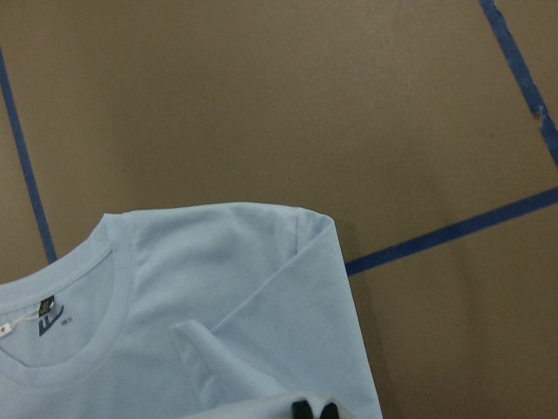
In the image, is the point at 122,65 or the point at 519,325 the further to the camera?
the point at 122,65

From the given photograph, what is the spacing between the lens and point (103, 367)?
12.85 inches

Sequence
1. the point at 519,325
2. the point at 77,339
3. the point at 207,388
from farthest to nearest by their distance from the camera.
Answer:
1. the point at 77,339
2. the point at 207,388
3. the point at 519,325

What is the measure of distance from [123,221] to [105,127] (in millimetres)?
84

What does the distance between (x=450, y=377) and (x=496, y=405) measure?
3.2cm

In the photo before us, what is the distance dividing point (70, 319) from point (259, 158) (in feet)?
0.682

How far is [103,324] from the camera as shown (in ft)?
1.081

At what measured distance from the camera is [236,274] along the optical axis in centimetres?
30.7

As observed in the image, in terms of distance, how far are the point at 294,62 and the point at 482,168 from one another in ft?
0.521

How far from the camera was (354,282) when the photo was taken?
29.1 centimetres

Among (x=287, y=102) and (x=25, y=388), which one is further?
(x=25, y=388)

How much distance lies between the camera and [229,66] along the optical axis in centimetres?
32.5

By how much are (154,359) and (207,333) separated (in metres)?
0.050

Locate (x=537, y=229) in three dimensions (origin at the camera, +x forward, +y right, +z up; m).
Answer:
(0.267, 0.171, -0.014)

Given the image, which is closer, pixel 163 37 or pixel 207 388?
pixel 207 388

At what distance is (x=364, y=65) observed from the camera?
30.2 cm

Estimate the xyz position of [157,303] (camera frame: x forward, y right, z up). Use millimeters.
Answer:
(320, -97, -75)

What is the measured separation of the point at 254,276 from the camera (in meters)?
0.303

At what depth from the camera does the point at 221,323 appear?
307mm

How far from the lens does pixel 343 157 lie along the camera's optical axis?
0.300 m

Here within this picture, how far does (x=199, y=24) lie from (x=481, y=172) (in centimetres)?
24.9

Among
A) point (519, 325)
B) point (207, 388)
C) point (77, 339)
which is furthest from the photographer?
point (77, 339)

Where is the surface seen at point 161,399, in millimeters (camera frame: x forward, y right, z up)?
(313, -92, -148)
